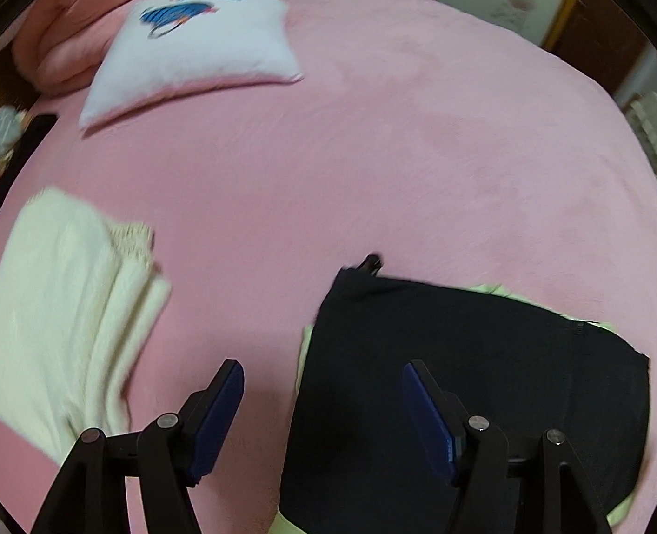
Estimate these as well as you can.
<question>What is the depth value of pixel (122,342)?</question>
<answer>About 225mm.</answer>
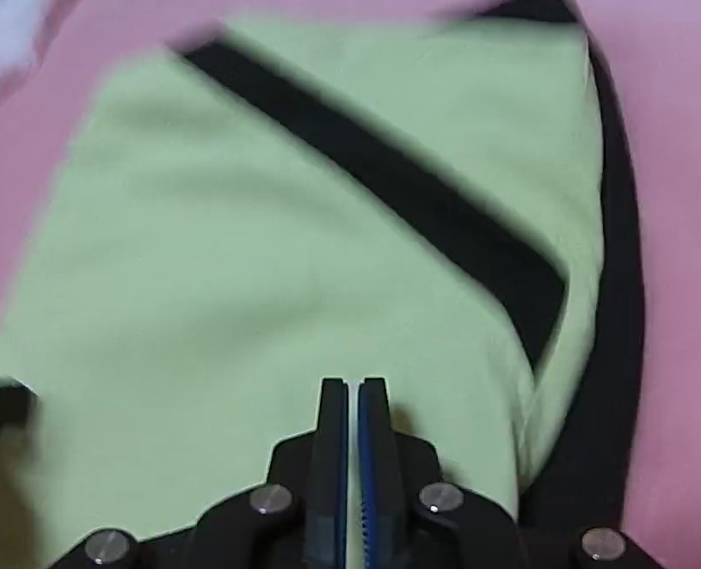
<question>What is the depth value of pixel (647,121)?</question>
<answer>About 155mm.</answer>
